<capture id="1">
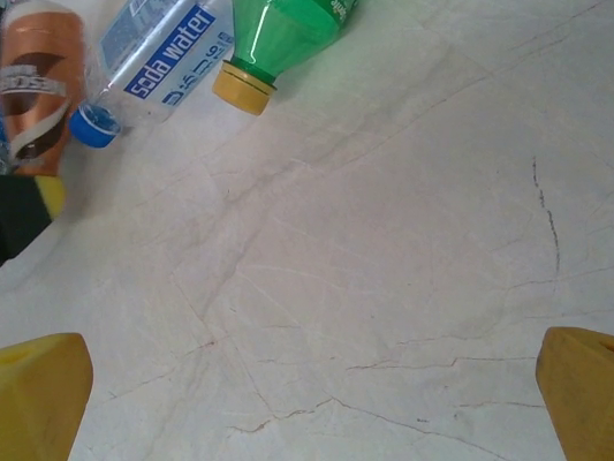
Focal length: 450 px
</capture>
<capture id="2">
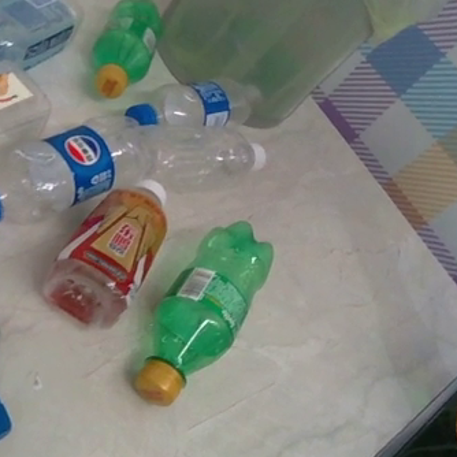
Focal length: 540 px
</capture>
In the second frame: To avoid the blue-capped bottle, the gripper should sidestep right.
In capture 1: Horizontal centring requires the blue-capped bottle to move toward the right.
